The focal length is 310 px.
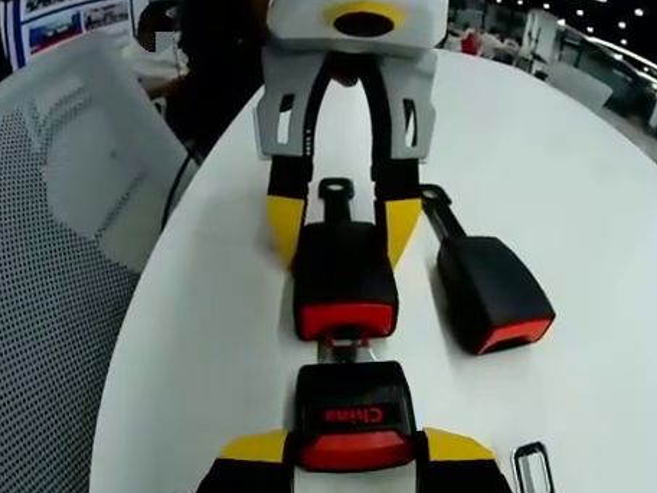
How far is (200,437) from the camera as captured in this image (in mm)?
122

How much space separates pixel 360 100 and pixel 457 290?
1.274 feet

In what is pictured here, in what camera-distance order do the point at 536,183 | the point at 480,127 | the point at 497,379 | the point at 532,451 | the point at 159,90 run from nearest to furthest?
the point at 532,451, the point at 497,379, the point at 536,183, the point at 480,127, the point at 159,90

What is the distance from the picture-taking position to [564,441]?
4.24 inches

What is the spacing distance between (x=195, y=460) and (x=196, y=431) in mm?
16

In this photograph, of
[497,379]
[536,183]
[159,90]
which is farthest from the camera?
[159,90]

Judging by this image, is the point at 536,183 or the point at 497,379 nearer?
the point at 497,379

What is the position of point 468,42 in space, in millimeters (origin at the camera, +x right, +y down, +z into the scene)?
(2095, -3298, 3655)

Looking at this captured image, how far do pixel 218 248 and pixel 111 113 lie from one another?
0.609ft

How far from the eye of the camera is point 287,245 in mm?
186

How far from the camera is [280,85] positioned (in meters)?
0.147

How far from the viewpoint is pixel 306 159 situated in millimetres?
164

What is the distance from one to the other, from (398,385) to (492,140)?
0.386 meters

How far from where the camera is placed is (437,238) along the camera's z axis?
221mm

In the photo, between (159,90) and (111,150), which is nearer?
(111,150)

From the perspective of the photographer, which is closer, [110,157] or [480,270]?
[480,270]

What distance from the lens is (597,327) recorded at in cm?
15.9

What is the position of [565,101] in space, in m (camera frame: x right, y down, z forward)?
(0.830, -0.562, 0.766)

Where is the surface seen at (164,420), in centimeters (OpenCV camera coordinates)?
(-9.0, 8.9, 12.7)

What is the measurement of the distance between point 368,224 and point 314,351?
8.5 cm

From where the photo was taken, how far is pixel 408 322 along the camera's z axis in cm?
17.1

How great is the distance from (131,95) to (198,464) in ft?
1.010

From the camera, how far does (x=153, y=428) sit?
123 millimetres
